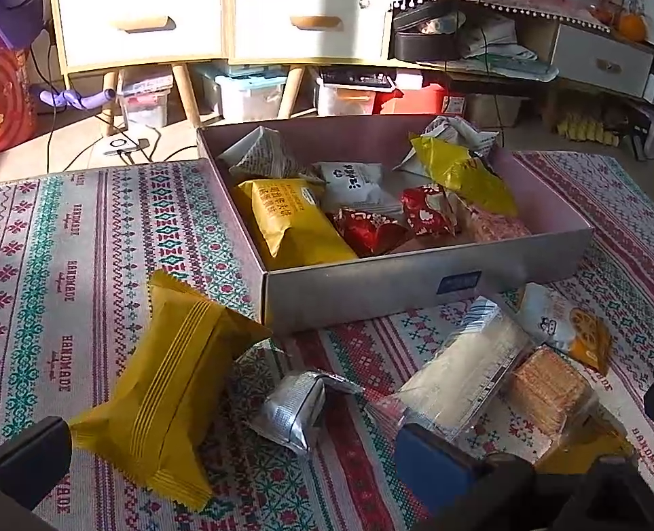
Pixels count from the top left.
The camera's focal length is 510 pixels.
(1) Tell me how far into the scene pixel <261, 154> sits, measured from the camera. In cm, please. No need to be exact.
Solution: 35 centimeters
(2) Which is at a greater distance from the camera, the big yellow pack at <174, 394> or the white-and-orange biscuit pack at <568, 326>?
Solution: the white-and-orange biscuit pack
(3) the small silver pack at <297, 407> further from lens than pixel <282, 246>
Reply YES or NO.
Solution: NO
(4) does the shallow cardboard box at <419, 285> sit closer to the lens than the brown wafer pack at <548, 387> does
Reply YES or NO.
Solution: NO
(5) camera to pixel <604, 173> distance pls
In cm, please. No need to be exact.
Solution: 54 centimeters
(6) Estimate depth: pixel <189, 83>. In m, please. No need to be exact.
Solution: 1.15 meters
